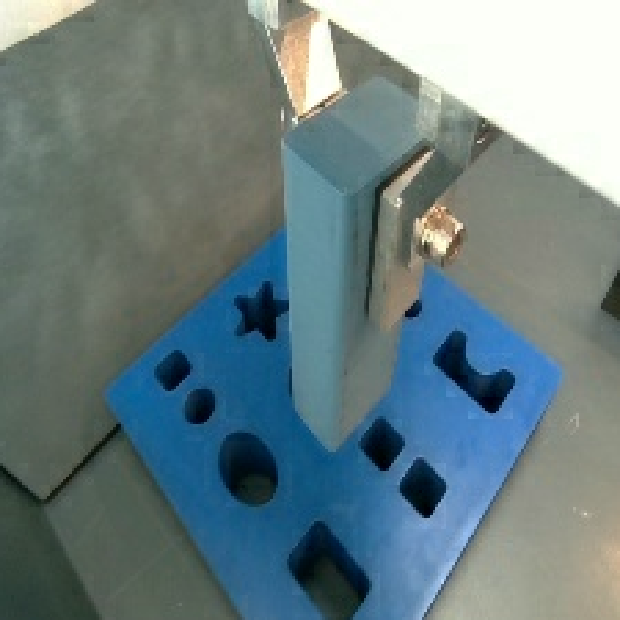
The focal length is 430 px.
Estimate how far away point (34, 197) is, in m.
0.311
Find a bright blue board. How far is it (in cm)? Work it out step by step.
Position in the image: (450, 431)
Endpoints: (168, 331), (460, 558)
Size in the image = sqrt((460 - 168)^2 + (558 - 331)^2) = 370 px
Actual size ≈ 23.4 cm
Depth = focal length * actual size / size in the image = 430 * 23.4 / 370 = 27.2 cm
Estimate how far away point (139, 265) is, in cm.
35.0
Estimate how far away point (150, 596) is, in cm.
28.9
